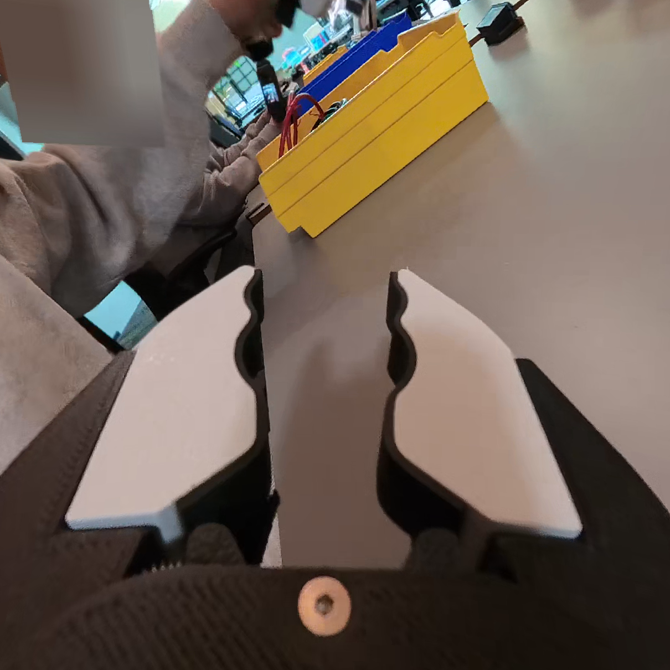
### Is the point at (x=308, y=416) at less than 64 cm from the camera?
yes

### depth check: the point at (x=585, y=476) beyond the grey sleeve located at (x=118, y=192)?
no

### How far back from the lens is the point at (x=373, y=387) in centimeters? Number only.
28.1

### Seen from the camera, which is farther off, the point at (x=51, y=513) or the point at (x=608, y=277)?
point at (x=608, y=277)

